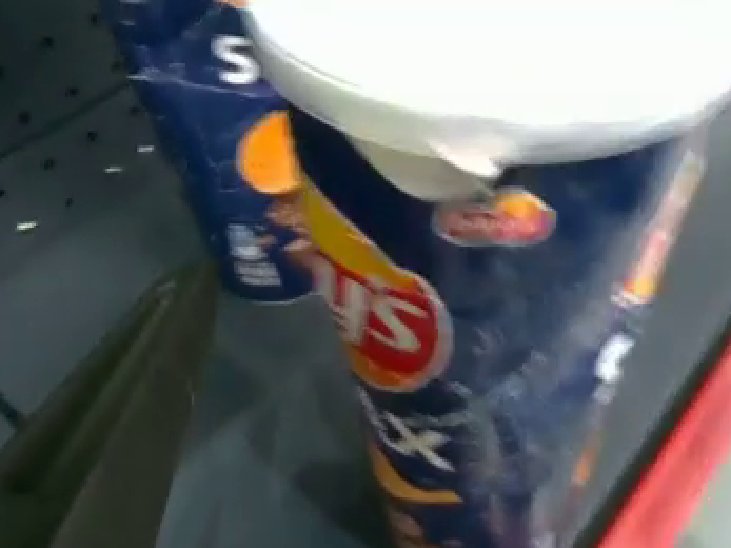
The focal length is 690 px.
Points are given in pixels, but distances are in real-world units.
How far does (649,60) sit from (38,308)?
0.316m

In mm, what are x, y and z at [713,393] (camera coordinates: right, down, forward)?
(143, 49, 269)

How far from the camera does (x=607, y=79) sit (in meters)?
0.089

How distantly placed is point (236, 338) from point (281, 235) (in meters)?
0.054

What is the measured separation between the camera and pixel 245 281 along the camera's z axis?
31.7cm

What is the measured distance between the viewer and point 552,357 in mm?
123

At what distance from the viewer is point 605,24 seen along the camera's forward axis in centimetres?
9.4

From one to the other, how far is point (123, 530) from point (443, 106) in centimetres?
6.6

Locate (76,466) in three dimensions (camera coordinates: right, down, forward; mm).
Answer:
(-33, 22, 81)

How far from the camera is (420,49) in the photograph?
95mm

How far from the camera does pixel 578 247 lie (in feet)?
0.339

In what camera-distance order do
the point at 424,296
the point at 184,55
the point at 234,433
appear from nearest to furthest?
the point at 424,296, the point at 184,55, the point at 234,433

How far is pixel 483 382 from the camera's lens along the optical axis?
0.125m

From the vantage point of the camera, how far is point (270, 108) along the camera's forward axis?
248 mm

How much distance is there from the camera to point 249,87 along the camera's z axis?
0.242m

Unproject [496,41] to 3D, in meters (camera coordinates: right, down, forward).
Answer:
(0.018, -0.031, 0.094)

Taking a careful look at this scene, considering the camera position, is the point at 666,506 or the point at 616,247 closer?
the point at 616,247

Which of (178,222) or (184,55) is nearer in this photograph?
(184,55)

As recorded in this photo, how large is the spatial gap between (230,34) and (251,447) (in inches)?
5.97

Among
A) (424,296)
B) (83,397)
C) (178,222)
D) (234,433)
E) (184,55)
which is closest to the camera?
(83,397)

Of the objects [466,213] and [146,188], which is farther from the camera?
[146,188]

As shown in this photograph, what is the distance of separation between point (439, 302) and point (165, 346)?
42 mm
